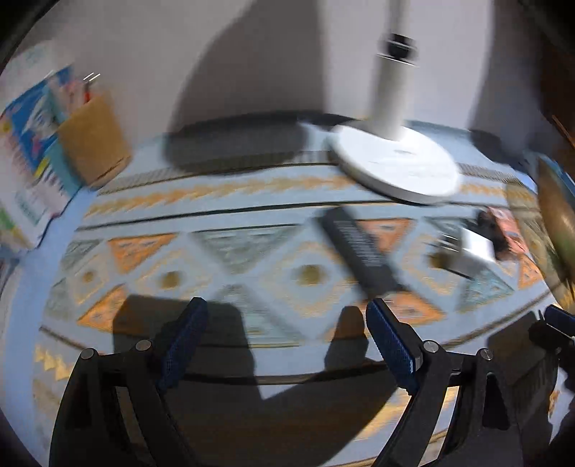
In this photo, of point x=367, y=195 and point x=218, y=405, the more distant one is point x=367, y=195.
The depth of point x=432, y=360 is 0.058 metres.
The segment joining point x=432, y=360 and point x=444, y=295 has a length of 0.090 metres.
